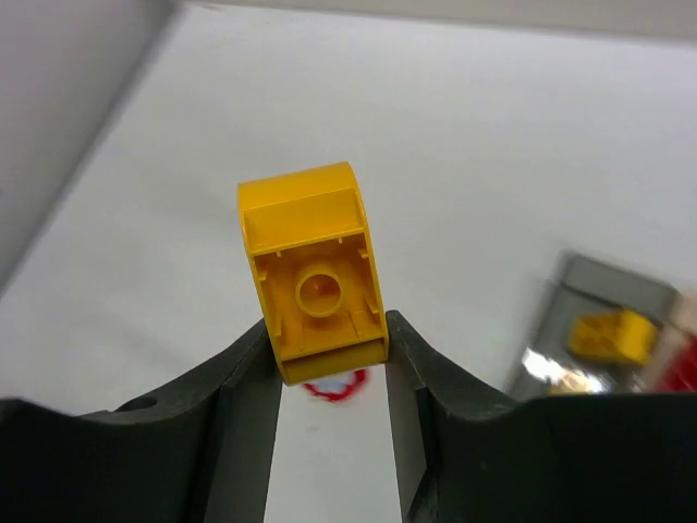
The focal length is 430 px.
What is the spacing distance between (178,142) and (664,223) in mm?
627

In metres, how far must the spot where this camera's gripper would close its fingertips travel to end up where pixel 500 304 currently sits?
0.308

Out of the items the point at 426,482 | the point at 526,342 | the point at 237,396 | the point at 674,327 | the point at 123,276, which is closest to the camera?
the point at 426,482

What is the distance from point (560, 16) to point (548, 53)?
0.134 feet

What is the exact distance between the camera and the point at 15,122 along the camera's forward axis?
25.53 inches

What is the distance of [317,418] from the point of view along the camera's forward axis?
16.96 inches

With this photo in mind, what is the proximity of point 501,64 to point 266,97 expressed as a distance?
1.062ft

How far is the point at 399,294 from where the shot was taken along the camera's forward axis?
45.2cm

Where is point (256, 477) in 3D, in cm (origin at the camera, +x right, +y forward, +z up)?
(-2.2, 9.9, -4.9)

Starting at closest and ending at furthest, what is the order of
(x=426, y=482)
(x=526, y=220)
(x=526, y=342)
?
(x=426, y=482) → (x=526, y=342) → (x=526, y=220)

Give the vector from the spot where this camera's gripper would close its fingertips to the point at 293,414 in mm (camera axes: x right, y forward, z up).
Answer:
(-53, 291, -134)

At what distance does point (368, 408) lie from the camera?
0.419 meters

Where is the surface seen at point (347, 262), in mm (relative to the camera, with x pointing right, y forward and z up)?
(-1, 119, 1)

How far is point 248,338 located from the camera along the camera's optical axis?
0.379 feet

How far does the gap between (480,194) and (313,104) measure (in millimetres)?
272

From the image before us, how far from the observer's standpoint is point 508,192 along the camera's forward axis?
457 millimetres

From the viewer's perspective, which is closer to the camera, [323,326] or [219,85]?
[323,326]

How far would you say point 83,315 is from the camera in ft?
1.901

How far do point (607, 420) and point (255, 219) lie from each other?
0.306 feet

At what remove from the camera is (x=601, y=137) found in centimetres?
44.6

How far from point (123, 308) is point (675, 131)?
0.665m

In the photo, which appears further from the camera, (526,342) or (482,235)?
(482,235)

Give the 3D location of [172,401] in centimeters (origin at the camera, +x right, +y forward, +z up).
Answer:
(-3.2, 7.6, -2.4)

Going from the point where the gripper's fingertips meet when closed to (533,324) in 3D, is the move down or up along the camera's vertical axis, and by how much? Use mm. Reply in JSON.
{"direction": "down", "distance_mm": 36}

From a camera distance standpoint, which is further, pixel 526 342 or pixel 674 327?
pixel 526 342

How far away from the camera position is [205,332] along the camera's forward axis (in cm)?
51.0

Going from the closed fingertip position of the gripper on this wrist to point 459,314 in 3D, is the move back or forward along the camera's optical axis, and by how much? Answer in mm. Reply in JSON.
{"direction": "forward", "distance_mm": 277}
